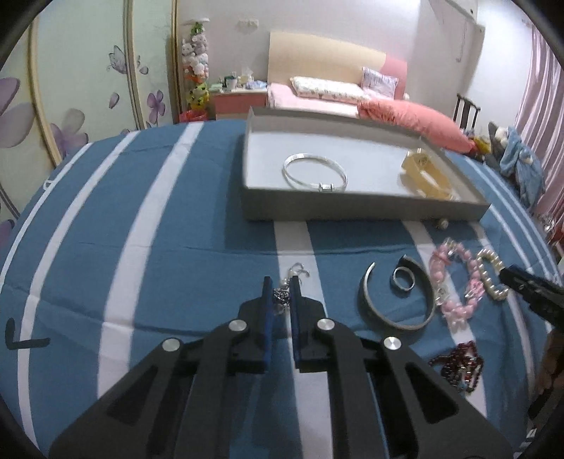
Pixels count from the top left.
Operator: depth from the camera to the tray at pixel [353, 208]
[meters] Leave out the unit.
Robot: 0.176
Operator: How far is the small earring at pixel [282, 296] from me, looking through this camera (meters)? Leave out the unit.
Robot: 0.136
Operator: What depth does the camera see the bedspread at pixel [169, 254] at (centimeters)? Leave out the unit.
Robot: 15.1
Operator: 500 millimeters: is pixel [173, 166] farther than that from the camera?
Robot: Nope.
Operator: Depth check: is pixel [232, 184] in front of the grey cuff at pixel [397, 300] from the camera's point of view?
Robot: Nope.
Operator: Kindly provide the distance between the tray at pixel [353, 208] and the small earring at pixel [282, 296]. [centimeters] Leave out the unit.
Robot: 9.5
